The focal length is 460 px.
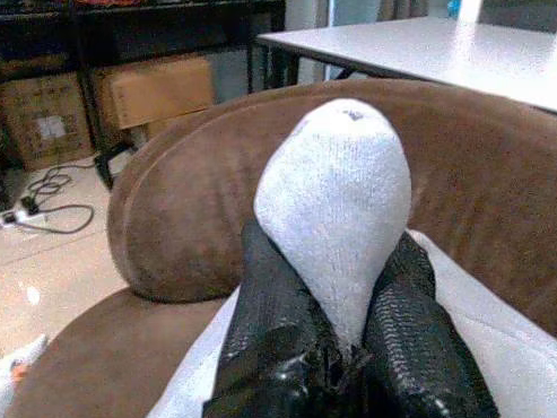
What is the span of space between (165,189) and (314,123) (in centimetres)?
66.0

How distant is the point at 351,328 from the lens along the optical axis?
0.213 feet

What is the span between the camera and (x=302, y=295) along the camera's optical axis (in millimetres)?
63

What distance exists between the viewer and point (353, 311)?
0.213 ft

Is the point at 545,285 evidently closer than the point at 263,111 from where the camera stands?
Yes

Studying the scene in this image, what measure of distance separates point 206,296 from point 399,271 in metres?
0.73

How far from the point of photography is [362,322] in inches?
2.57

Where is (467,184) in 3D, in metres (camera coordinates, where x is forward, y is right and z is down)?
(0.562, 0.235, -0.030)

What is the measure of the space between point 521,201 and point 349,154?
1.693 feet

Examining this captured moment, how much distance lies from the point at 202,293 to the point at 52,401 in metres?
0.26

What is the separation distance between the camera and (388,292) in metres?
0.07

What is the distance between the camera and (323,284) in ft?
0.22

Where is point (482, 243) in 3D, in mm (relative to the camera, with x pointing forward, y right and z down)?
(532, 241, 41)

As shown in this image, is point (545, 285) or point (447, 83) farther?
point (447, 83)

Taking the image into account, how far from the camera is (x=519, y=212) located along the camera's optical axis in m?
0.51

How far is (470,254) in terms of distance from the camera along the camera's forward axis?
1.774 feet

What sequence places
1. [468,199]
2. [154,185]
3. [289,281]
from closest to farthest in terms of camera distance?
[289,281] < [468,199] < [154,185]

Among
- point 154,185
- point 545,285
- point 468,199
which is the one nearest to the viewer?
point 545,285

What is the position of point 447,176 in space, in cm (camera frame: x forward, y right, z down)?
(58.1, 21.8, -4.1)

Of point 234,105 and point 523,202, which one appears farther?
point 234,105

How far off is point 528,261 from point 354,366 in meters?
0.50

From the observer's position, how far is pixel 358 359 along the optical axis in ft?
0.20

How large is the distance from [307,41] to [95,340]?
72.7 cm
